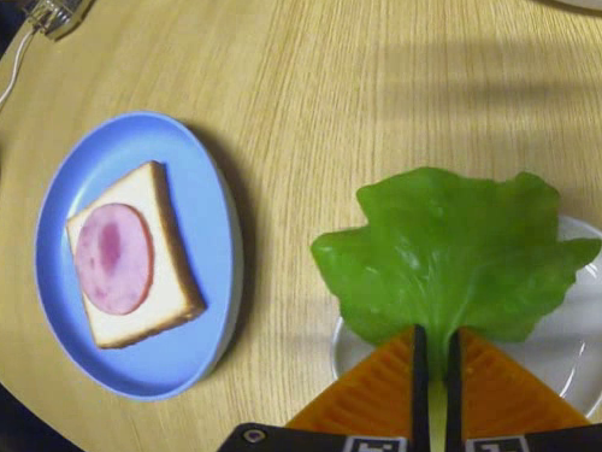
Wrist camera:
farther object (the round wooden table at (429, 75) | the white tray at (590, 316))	The round wooden table
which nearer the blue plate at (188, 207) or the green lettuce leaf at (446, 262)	The green lettuce leaf
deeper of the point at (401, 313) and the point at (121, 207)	The point at (121, 207)
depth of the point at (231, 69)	0.272 m
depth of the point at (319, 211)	0.222 m
